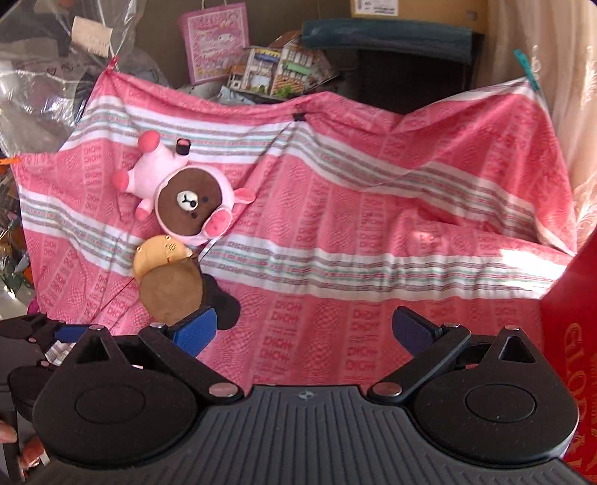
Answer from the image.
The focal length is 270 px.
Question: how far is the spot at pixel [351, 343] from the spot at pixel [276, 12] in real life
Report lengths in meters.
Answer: 0.968 m

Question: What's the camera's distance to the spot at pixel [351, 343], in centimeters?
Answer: 32.8 cm

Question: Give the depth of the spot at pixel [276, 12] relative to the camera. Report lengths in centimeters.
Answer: 69.4 cm

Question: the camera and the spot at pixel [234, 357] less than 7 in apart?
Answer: No

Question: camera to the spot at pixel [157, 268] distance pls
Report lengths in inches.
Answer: 14.2 in

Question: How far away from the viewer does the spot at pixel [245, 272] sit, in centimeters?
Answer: 41.6 cm

